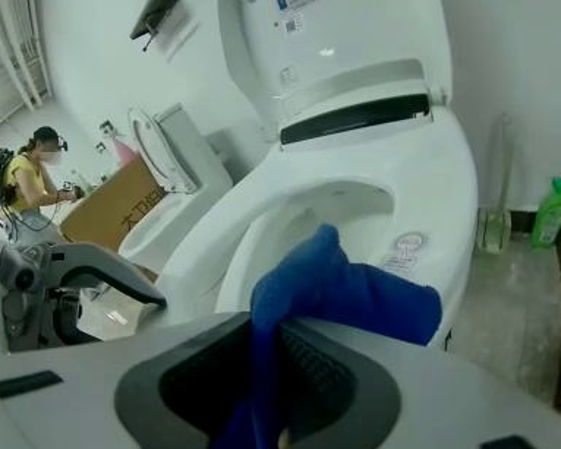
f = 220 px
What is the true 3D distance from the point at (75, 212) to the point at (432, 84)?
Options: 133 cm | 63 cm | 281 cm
133 cm
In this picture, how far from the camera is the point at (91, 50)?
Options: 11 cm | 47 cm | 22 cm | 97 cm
97 cm
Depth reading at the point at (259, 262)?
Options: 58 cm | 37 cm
37 cm
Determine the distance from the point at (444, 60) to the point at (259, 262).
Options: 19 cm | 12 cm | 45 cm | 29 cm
45 cm
